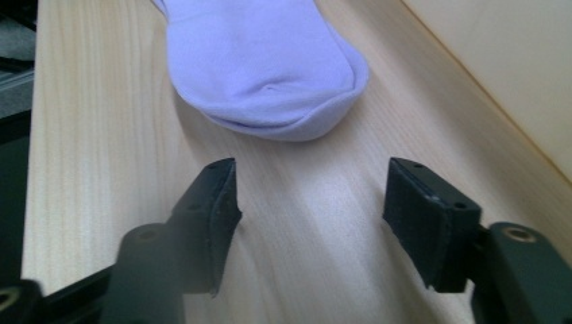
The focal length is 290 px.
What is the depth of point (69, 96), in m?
0.151
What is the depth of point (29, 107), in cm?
95.5
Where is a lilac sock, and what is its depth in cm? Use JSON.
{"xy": [267, 70], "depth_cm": 14.0}
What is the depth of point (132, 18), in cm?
18.0
